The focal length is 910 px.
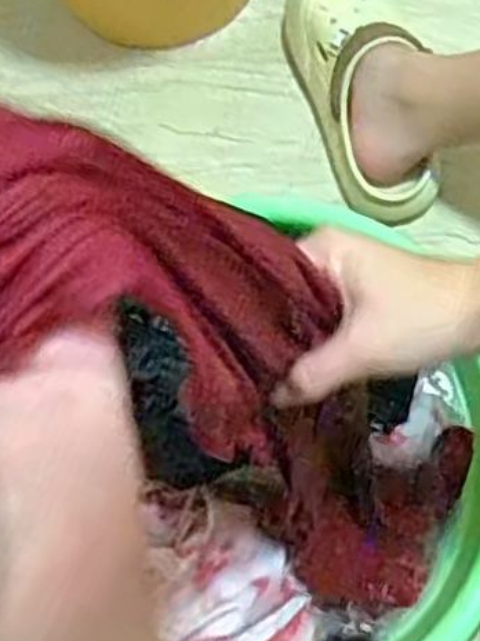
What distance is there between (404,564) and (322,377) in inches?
12.27

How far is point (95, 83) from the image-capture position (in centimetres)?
86.5

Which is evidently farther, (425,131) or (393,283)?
(425,131)

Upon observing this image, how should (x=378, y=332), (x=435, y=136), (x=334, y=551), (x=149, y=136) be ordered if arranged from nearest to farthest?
1. (x=378, y=332)
2. (x=334, y=551)
3. (x=435, y=136)
4. (x=149, y=136)

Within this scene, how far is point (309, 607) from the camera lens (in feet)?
2.10

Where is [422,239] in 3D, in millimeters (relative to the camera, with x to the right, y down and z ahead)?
(163, -72, 801)

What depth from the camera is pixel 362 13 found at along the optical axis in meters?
0.78

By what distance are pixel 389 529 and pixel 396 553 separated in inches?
0.65

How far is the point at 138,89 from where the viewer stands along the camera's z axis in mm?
854

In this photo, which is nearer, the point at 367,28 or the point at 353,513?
the point at 353,513

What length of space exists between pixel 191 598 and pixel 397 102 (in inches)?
15.63

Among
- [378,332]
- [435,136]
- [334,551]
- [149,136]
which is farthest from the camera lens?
[149,136]

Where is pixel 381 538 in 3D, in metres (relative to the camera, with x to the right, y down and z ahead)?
(0.101, 0.152, 0.662)

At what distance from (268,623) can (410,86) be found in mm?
405

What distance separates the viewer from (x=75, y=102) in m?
0.85

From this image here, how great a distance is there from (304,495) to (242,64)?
16.71 inches

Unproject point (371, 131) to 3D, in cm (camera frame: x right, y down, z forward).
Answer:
(11.1, -15.8, 74.8)

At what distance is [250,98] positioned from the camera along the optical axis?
84.8 centimetres

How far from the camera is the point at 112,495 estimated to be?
0.595ft

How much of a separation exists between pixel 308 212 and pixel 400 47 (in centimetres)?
17.0

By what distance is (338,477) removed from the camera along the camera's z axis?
0.66 m

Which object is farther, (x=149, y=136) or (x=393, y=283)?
(x=149, y=136)

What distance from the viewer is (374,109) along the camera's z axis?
731 millimetres
